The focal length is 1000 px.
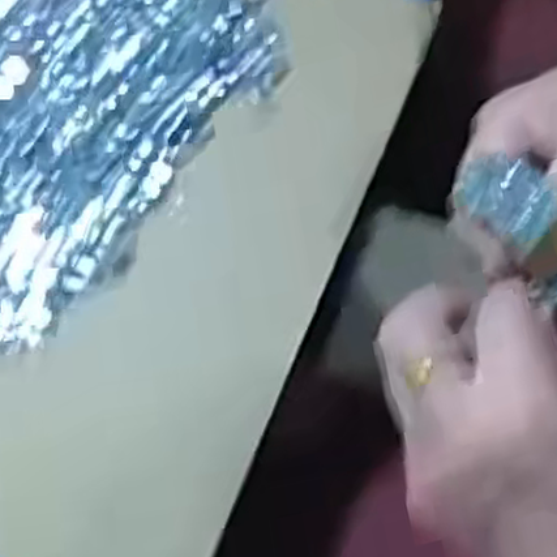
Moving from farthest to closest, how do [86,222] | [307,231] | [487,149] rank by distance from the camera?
[307,231] → [86,222] → [487,149]

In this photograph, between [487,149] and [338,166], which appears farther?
[338,166]

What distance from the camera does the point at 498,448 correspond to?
0.968ft

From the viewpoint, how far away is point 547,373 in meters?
0.308

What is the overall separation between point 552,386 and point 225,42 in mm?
212

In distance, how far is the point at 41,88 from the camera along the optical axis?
16.01 inches

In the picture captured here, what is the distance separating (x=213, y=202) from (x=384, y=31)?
11.5 centimetres

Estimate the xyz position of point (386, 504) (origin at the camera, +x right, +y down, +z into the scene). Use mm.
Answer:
(55, 113, 506)

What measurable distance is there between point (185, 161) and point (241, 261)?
0.168 feet

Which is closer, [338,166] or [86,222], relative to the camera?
[86,222]

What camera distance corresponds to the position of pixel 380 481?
1.649ft

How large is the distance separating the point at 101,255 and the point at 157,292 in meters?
0.029

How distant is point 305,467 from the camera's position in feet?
1.623

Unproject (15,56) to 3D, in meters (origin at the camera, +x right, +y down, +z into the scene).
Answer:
(-0.109, -0.092, 0.415)

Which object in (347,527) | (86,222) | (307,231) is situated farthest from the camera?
(347,527)

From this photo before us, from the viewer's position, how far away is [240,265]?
1.436 feet

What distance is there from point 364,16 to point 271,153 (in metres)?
0.076

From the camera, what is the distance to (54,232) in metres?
0.401

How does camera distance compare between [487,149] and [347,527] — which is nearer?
[487,149]

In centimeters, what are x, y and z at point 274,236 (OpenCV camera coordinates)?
(-0.1, -1.9, 44.4)

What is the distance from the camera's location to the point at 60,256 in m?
0.400

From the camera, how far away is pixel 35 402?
40.6cm

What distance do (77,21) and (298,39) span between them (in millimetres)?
95
